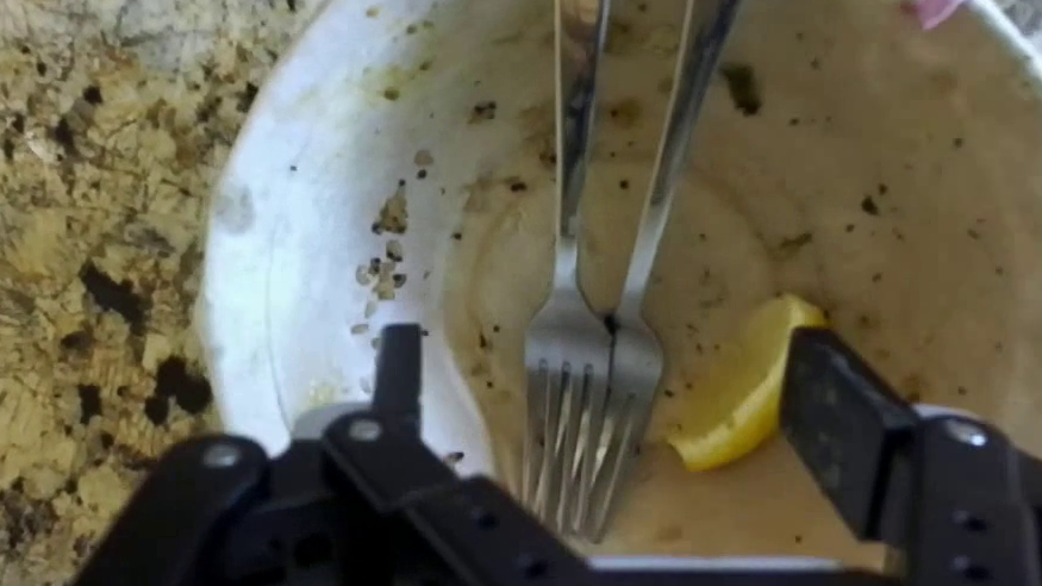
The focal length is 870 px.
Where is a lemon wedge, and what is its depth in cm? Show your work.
Position in the image: (741, 401)
Opposite edges: (692, 471), (809, 304)
Apparent span = √((809 − 692)² + (471 − 304)²) = 204 px
Real span ≈ 5.6 cm
Depth = focal length × real span / apparent span = 870 × 5.6 / 204 = 23.9 cm
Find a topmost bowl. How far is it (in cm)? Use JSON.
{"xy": [943, 230], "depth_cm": 20.5}
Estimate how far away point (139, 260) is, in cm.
30.7
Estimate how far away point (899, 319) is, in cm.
22.3
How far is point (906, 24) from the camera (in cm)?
18.3
